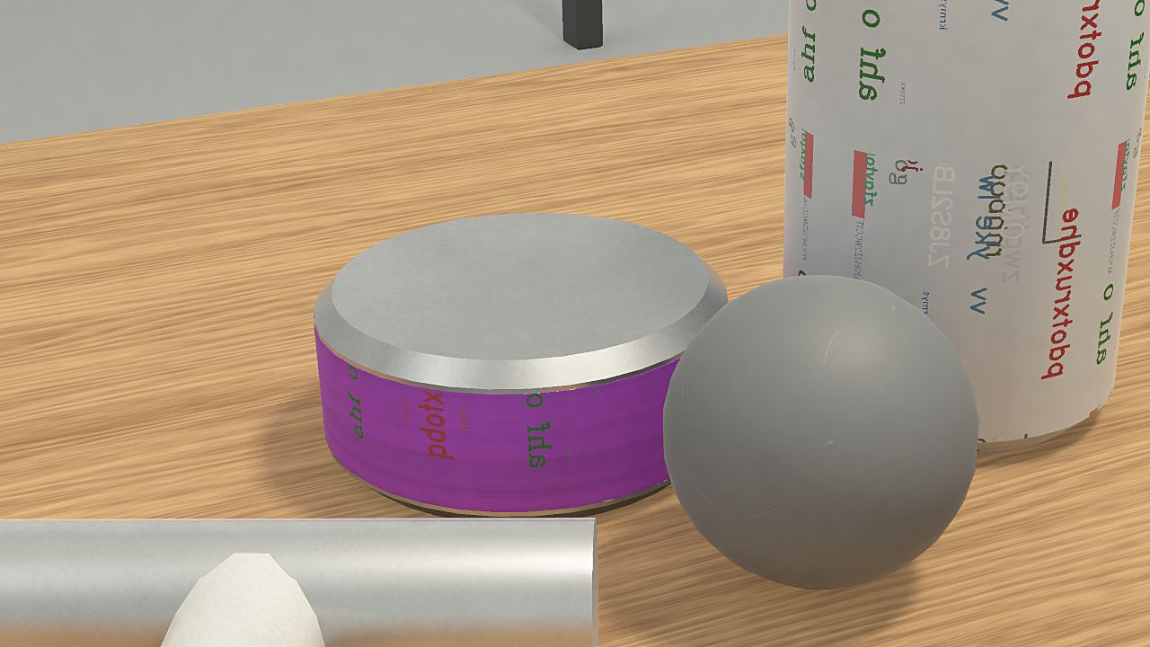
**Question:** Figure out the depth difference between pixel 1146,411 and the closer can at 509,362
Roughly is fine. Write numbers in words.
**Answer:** fifty millimetres

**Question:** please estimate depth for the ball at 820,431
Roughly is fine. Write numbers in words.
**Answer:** two hundred seventy-five millimetres

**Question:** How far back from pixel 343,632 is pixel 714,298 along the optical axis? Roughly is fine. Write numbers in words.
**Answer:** seventy-two millimetres

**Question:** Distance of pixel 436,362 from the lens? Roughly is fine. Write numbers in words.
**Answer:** three hundred eighteen millimetres

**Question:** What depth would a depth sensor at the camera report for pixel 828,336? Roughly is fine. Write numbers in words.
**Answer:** two hundred eighty-one millimetres

